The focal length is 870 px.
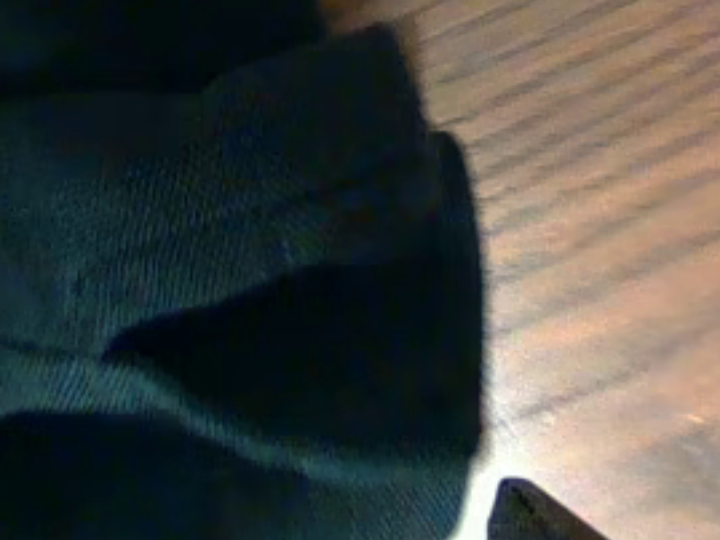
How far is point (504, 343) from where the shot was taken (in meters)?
0.147

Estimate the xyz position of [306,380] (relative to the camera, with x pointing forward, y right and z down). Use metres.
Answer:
(0.118, -0.008, 0.015)

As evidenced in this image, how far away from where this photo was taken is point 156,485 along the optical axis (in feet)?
0.423

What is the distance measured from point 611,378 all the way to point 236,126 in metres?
0.085

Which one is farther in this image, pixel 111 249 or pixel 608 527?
pixel 608 527

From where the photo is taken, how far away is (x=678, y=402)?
0.159 m

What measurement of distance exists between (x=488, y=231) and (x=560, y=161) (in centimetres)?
1.4

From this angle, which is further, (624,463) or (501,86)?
(624,463)

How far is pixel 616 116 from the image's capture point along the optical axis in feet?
0.432

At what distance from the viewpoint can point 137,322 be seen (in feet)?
0.341

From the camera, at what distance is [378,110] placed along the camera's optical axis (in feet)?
0.351

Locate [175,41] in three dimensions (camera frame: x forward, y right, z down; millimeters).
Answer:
(112, -25, -30)

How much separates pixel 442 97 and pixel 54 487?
0.264 feet

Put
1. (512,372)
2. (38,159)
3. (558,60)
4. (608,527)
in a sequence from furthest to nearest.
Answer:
1. (608,527)
2. (512,372)
3. (558,60)
4. (38,159)

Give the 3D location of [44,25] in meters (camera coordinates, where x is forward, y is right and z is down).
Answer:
(0.106, -0.041, -0.032)

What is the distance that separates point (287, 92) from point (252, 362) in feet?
0.120

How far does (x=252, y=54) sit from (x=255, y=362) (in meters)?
0.041

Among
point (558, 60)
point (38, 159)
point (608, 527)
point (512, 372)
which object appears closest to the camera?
point (38, 159)

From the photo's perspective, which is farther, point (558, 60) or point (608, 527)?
point (608, 527)

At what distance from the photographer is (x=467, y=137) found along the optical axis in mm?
129

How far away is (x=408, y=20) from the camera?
119mm

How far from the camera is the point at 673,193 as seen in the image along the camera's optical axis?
14.0 centimetres
